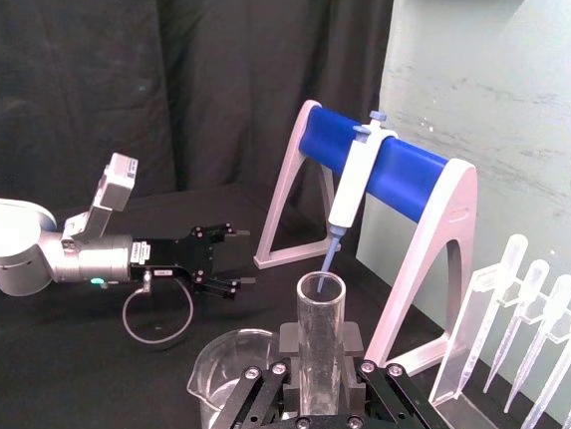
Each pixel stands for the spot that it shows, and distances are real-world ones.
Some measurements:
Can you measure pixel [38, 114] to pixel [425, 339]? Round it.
approximately 76 cm
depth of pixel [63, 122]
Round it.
approximately 74 cm
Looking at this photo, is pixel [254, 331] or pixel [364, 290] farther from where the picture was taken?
pixel [364, 290]
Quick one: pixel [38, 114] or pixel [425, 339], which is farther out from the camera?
pixel [38, 114]
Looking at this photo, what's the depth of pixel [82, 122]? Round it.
approximately 76 cm
